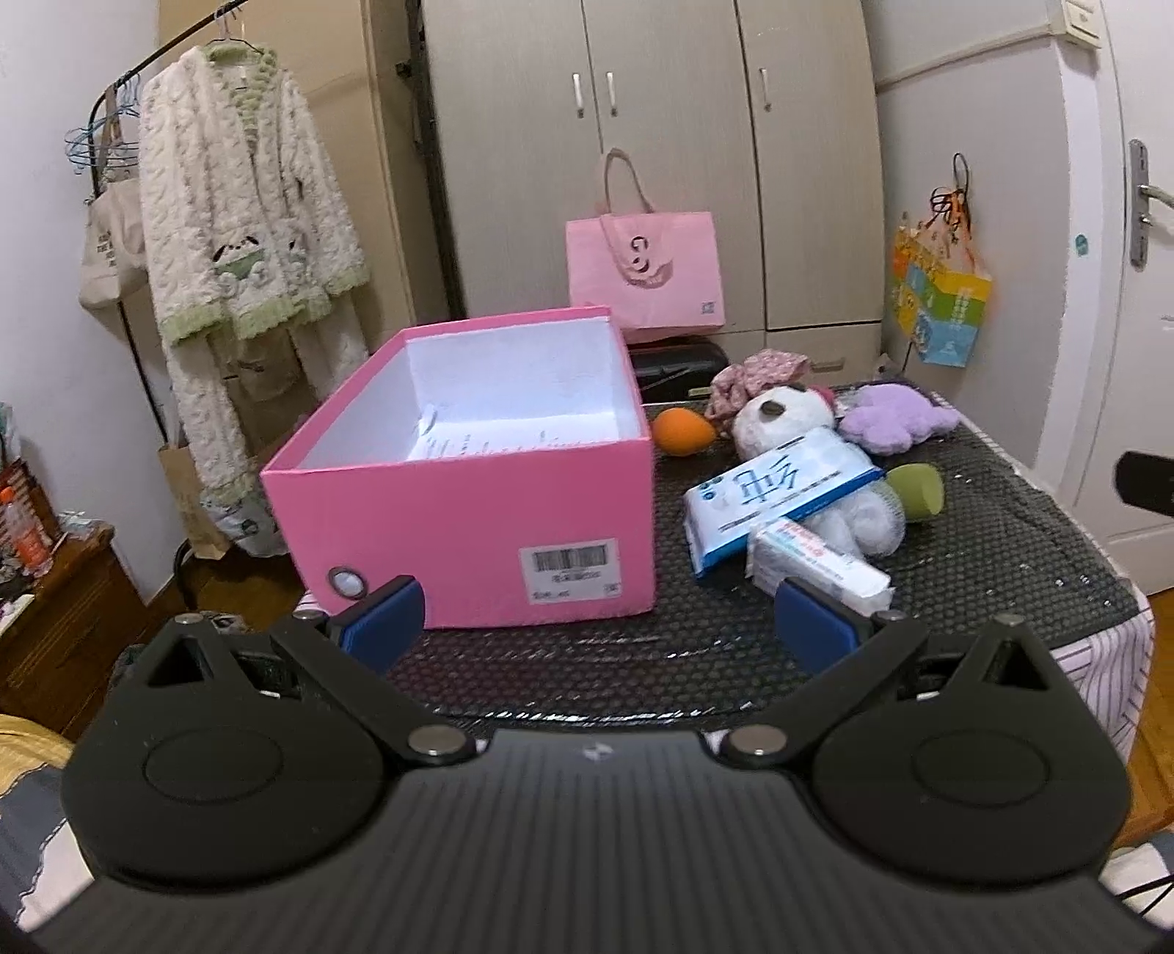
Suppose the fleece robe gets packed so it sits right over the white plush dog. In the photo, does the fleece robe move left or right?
right
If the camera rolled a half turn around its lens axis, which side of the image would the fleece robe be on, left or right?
right
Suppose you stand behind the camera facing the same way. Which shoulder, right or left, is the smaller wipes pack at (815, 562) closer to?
right
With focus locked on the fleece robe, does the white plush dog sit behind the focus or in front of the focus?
in front of the focus
